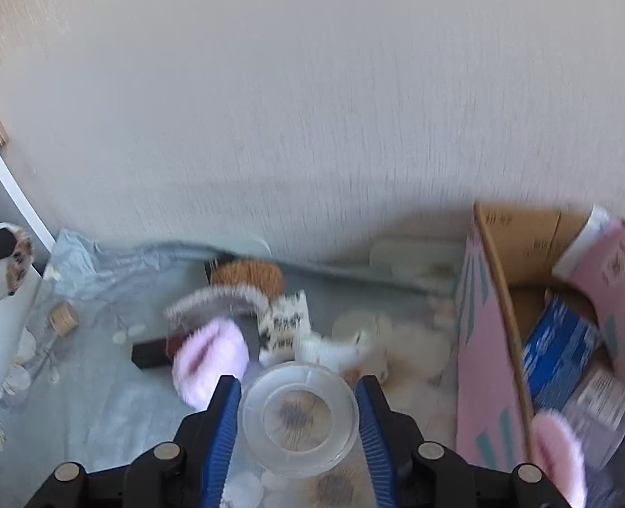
- The pink cardboard box seen at (490, 392) and the wall seen at (295, 85): which one is nearer to the camera?
- the pink cardboard box
- please estimate depth for the spot at pixel (114, 70)
I need it in m.
- about 0.215 metres
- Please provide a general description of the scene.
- A gripper with black and blue jaws is positioned around a translucent item above a surface with a floral-patterned covering. Several small items, including a fluffy pink one and a brown bristly one, lie in a cluster in front of a pale wall. An open box containing various items stands on the right.
- How far is the blue packet seen at (557, 358) to the spot seen at (217, 303)? I need it in m.
- about 0.290 metres
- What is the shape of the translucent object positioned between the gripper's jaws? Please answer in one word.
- Round
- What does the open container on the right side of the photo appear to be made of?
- It appears to be made of cardboard.
